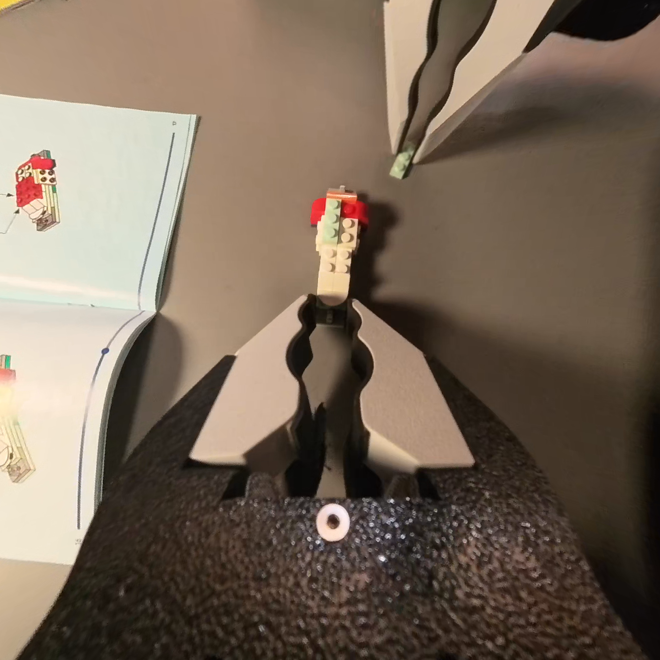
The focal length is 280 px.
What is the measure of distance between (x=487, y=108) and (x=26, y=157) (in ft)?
0.936

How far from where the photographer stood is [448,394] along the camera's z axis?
0.081 meters

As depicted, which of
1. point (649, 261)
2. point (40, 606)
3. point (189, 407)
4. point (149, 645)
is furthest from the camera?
point (649, 261)

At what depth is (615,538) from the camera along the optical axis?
0.137m

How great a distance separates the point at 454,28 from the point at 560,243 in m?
0.170

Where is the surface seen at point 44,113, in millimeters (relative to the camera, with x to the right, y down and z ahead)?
(-174, -132, 169)

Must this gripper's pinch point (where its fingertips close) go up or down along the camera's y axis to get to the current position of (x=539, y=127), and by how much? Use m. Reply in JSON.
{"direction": "up", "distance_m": 0.118}

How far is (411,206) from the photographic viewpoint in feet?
0.550

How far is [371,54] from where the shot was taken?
0.188 meters

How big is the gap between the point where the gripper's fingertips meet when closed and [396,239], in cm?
5.6

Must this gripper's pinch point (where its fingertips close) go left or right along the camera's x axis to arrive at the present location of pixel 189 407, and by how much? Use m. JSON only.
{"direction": "left", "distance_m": 0.039}

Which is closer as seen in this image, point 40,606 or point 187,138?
point 40,606

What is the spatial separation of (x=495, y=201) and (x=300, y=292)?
0.435 ft

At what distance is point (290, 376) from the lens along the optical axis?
86mm

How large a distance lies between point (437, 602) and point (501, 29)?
0.601 ft

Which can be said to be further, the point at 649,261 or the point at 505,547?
the point at 649,261

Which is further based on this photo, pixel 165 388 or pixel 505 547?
pixel 165 388

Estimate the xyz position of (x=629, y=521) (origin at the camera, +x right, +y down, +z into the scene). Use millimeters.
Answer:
(149, 95, 138)

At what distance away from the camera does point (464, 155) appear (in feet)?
0.576

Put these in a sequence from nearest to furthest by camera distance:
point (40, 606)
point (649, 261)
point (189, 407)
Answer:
point (189, 407)
point (40, 606)
point (649, 261)

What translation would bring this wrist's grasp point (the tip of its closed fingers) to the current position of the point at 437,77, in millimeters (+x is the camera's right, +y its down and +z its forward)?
(72, -154, 33)

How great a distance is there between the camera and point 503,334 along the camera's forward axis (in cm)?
15.5

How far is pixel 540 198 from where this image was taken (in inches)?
6.76

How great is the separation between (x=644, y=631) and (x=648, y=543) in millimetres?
38

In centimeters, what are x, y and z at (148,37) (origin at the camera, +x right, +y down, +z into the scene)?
(-12.0, -19.3, 18.3)

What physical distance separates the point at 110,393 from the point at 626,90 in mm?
363

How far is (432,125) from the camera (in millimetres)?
145
